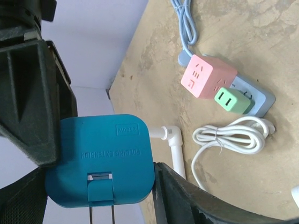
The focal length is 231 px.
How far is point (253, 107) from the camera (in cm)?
36.2
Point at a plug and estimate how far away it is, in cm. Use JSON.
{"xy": [104, 161], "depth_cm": 12.6}
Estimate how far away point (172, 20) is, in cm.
60.5
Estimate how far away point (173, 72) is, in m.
0.599
